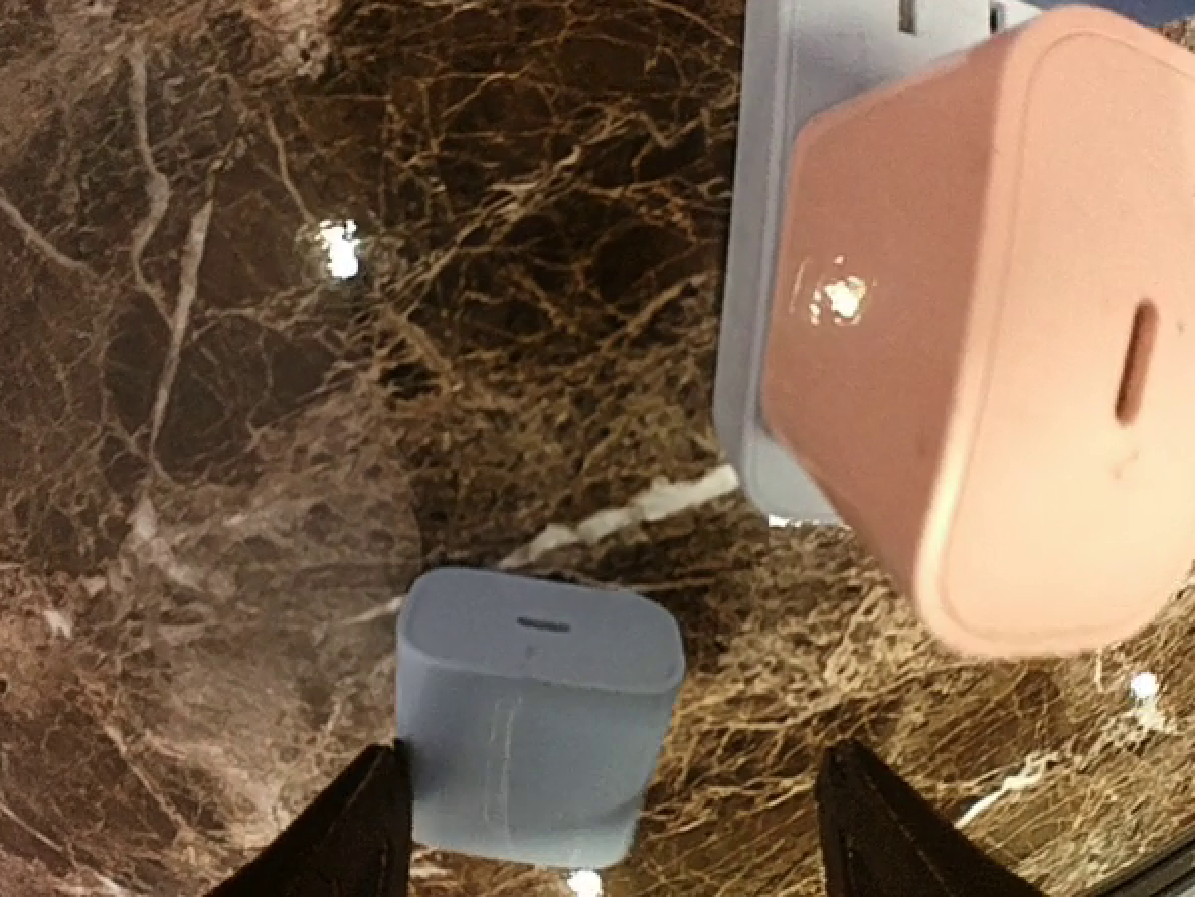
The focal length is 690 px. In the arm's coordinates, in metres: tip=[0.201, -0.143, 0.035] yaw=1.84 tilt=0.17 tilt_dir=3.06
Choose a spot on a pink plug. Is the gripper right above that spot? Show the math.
Pink plug: at (1027, 334)
Spot straight below the gripper: (622, 779)
Gap right in the picture ≈ 0.021 m
Gap up in the picture ≈ 0.071 m
Picture right, in the arm's axes = (cos(yaw), sin(yaw)) = (cos(1.84), sin(1.84)) = (-0.266, 0.964)
Picture up, in the arm's axes = (-sin(yaw), cos(yaw)) = (-0.964, -0.266)
Move = gap right · picture right + gap up · picture up = 0.021 · (-0.266, 0.964) + 0.071 · (-0.964, -0.266) = (-0.074, 0.001) m
New position = tip + move = (0.201, -0.143) + (-0.074, 0.001) = (0.127, -0.142) m
Length of the move = √((-0.074)² + 0.001²) = 0.074 m
Lined up (within 0.02 m)? 0.074 ≥ 0.02, so no
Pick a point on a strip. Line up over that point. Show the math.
Strip: at (753, 294)
Spot straight below the gripper: (622, 779)
Gap right in the picture ≈ 0.017 m
Gap up in the picture ≈ 0.069 m
Picture right, in the arm's axes = (cos(yaw), sin(yaw)) = (cos(1.84), sin(1.84)) = (-0.266, 0.964)
Picture up, in the arm's axes = (-sin(yaw), cos(yaw)) = (-0.964, -0.266)
Move = gap right · picture right + gap up · picture up = 0.017 · (-0.266, 0.964) + 0.069 · (-0.964, -0.266) = (-0.071, -0.002) m
New position = tip + move = (0.201, -0.143) + (-0.071, -0.002) = (0.130, -0.145) m
Length of the move = √((-0.071)² + (-0.002)²) = 0.071 m
Lined up already (within 0.02 m)? 0.071 ≥ 0.02, so no
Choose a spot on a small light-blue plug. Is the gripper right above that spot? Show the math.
Small light-blue plug: at (540, 716)
Spot straight below the gripper: (622, 779)
Gap right in the picture ≈ -0.011 m
Gap up in the picture ≈ 0.012 m
Picture right, in the arm's axes = (cos(yaw), sin(yaw)) = (cos(1.84), sin(1.84)) = (-0.266, 0.964)
Picture up, in the arm's axes = (-sin(yaw), cos(yaw)) = (-0.964, -0.266)
Move = gap right · picture right + gap up · picture up = -0.011 · (-0.266, 0.964) + 0.012 · (-0.964, -0.266) = (-0.009, -0.014) m
New position = tip + move = (0.201, -0.143) + (-0.009, -0.014) = (0.192, -0.157) m
Length of the move = √((-0.009)² + (-0.014)²) = 0.017 m
Lined up (within 0.02 m)? 0.017 < 0.02, so yes
